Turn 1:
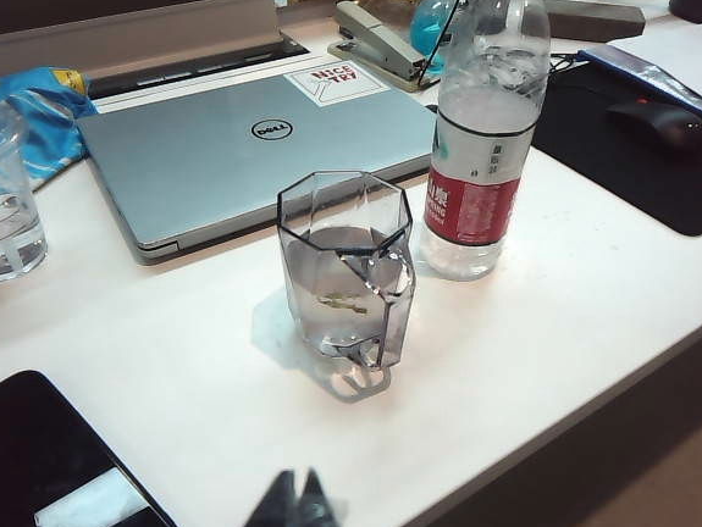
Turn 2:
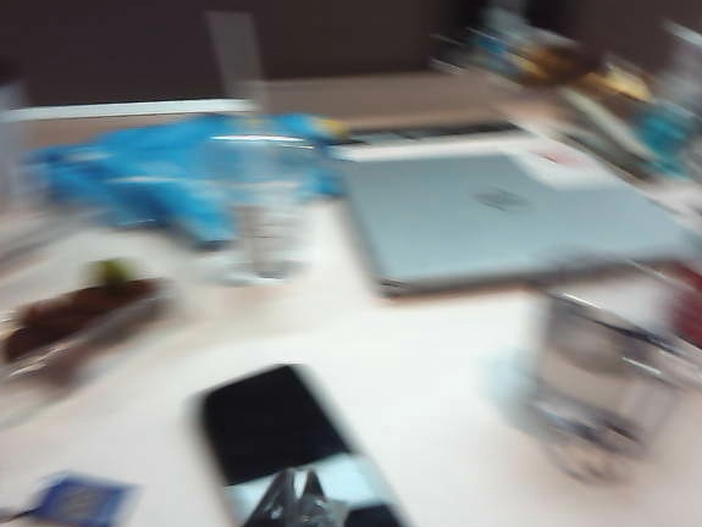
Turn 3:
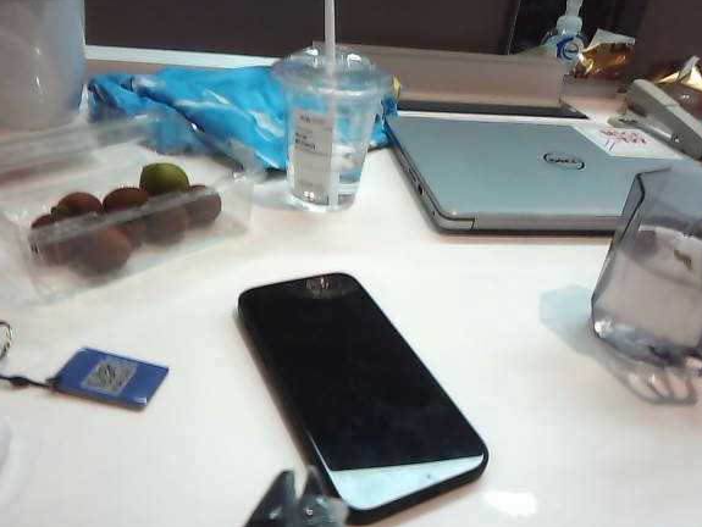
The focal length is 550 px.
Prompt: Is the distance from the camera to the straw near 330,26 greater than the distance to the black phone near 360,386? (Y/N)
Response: Y

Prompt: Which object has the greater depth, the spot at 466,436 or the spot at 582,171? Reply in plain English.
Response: The spot at 582,171 is the more distant one.

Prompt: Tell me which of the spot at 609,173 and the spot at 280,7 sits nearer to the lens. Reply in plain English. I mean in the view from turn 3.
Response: I'd say the spot at 609,173.

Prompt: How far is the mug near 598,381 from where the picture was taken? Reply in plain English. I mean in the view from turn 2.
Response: Maybe 0.325 m.

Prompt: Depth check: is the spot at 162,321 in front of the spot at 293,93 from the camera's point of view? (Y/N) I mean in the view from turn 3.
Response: Y

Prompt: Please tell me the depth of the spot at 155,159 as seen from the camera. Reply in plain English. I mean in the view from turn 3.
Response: Maybe 0.511 m.

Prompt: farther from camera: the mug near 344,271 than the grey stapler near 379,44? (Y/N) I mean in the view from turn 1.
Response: N

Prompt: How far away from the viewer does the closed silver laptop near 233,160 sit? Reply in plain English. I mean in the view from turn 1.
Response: That's 0.502 m.

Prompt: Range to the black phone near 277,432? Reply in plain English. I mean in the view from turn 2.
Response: The camera is 0.347 m from the black phone near 277,432.

